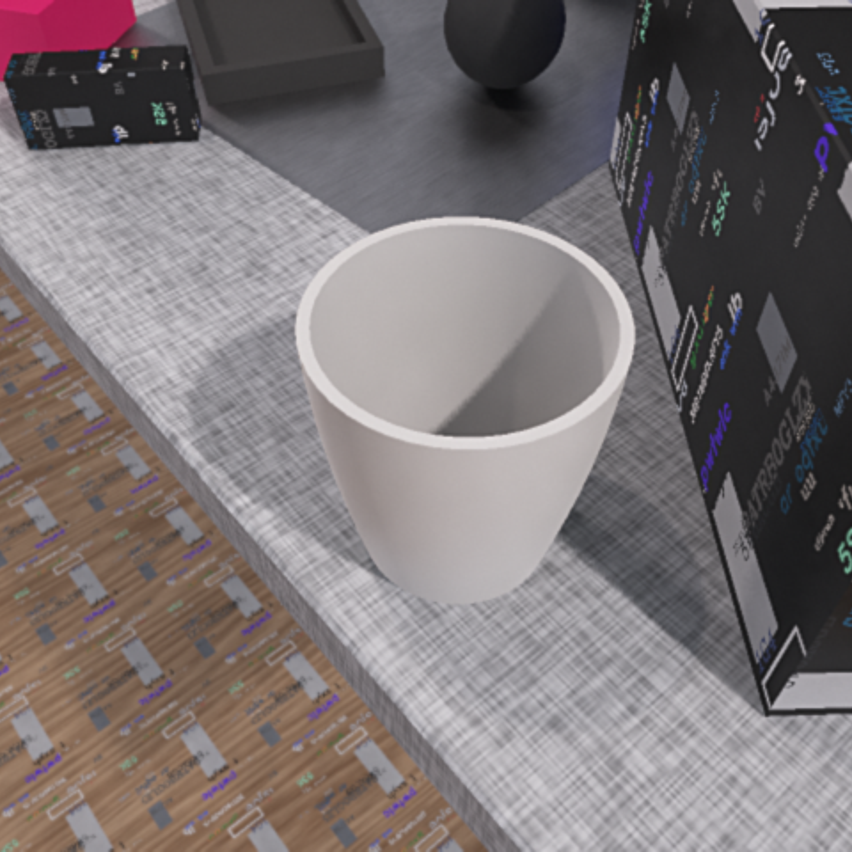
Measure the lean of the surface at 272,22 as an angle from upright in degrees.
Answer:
About 90 deg.
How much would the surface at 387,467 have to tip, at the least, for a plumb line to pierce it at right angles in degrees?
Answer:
About 86 deg.
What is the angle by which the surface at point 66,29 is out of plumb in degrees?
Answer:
About 0 deg.
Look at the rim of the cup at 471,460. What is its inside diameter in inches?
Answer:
About 3 inches.
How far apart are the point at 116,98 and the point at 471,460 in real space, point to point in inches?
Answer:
About 11 inches.
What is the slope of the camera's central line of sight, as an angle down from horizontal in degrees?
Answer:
About 49 deg.
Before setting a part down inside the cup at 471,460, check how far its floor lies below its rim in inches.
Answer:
About 3 inches.
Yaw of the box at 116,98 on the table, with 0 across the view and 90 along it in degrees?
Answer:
About 5 deg.
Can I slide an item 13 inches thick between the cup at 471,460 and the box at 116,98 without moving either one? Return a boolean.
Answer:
False
